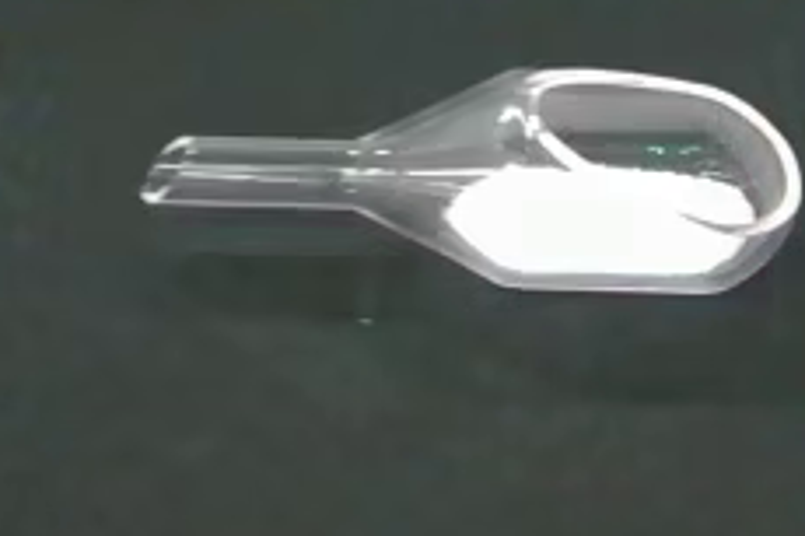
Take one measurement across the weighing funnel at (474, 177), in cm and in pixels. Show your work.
Actual size ≈ 10.7 cm
Edge pixels: (153, 166), (800, 190)
Size in the image = √((800 − 153)² + (190 − 166)²) = 647 px
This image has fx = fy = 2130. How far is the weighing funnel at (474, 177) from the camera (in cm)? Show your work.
Depth = focal length × actual size / size in the image = 2130 × 10.7 / 647 = 35.2 cm
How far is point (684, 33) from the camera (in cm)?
38.7
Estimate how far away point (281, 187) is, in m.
0.36
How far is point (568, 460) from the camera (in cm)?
33.1
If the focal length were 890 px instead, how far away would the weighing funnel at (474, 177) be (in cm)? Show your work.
Depth = focal length × actual size / size in the image = 890 × 10.7 / 647 = 14.7 cm
